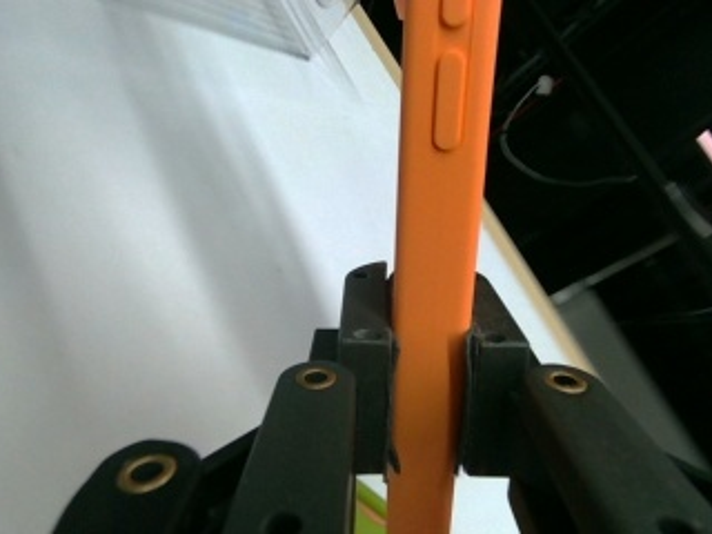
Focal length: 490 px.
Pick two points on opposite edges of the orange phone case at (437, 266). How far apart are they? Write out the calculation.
True size ~ 1.3 cm
Opposite edges: (396, 264), (476, 268)
Size in the image = sqrt((476 - 396)**2 + (268 - 264)**2) = 80 px
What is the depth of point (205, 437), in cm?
15.6
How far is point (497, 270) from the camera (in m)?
0.394
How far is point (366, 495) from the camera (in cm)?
17.6
